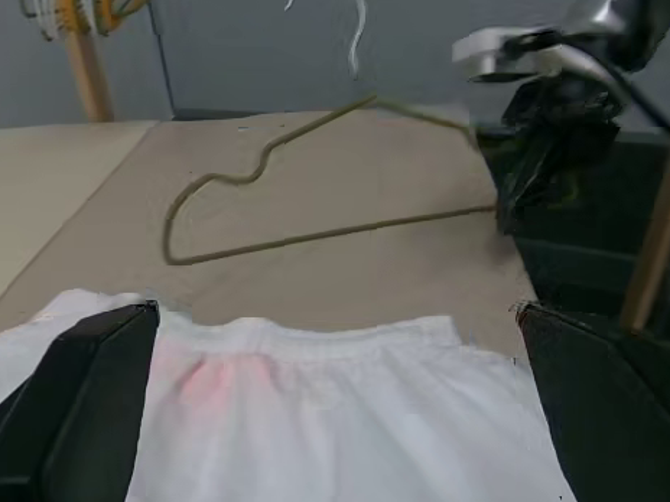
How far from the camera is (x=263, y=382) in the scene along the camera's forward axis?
11.73 inches

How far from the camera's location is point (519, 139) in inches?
15.94

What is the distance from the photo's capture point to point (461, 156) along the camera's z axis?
1.855 ft

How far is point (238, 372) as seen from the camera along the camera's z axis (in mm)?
305

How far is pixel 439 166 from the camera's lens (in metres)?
0.550

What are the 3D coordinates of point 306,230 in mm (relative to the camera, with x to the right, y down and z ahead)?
(-24, -17, 459)

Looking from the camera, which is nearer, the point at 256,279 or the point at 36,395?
the point at 36,395

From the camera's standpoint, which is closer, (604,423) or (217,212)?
(604,423)

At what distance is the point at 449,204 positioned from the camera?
48.2 cm

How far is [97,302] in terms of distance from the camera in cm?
33.7

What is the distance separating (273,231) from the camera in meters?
0.463

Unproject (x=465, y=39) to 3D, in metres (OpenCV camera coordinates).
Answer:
(0.084, -0.138, 0.386)

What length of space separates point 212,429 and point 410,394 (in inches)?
3.96

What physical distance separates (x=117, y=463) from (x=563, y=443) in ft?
0.227

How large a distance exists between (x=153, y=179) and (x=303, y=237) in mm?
212

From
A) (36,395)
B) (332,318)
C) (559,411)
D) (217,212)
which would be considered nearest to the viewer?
(36,395)

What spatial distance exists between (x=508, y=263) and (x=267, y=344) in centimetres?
18.0

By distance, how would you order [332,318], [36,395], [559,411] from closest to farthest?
[36,395]
[559,411]
[332,318]

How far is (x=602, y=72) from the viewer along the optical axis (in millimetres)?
356

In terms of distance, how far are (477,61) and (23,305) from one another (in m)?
0.351

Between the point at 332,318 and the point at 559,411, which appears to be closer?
the point at 559,411

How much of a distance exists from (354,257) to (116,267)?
0.182m

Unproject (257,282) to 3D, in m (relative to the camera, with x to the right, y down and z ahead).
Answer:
(-0.055, 0.022, 0.398)
